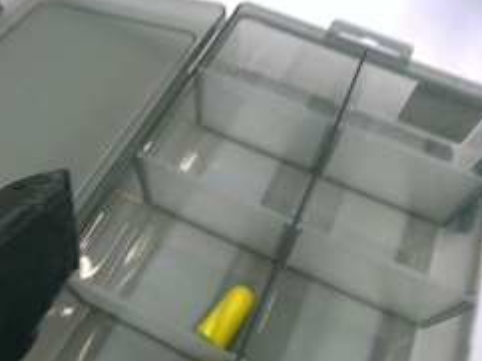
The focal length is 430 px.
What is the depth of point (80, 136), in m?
0.21
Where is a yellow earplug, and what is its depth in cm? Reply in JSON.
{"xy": [226, 314], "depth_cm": 16.2}
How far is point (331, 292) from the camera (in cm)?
18.0
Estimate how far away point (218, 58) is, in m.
0.21
